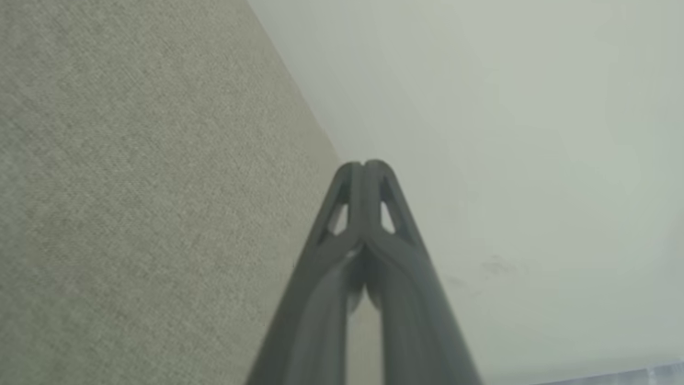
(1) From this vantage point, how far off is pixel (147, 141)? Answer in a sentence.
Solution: I'd estimate 22.5 cm.
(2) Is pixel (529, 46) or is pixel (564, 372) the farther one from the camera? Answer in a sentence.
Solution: Pixel (564, 372), it's more distant.
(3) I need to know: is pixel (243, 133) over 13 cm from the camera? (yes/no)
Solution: yes
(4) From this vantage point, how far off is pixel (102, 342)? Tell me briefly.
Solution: 18.5 cm from the camera.
